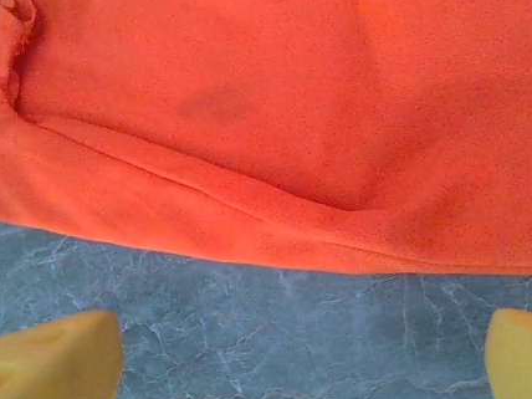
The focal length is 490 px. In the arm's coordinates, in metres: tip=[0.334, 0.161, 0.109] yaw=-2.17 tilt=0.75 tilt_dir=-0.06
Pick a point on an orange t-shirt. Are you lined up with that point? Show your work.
Orange t-shirt: pixel (343, 64)
Where the gripper would land if lowered vertically: (412, 286)
Error right in the picture: about -0.024 m
Error up in the picture: about 0.087 m
Picture right, in the arm's axes = (cos(yaw), sin(yaw)) = (cos(-2.17), sin(-2.17)) = (-0.564, -0.826)
Picture up, in the arm's axes = (-sin(yaw), cos(yaw)) = (0.826, -0.564)
Move = error right * picture right + error up * picture up = -0.024 * (-0.564, -0.826) + 0.087 * (0.826, -0.564) = (0.085, -0.029) m
New position = tip + move = (0.334, 0.161) + (0.085, -0.029) = (0.419, 0.132) m
Length of the move = sqrt(0.085^2 + (-0.029)^2) = 0.090 m
Lined up (within 0.02 m)? 0.090 >= 0.02, so no
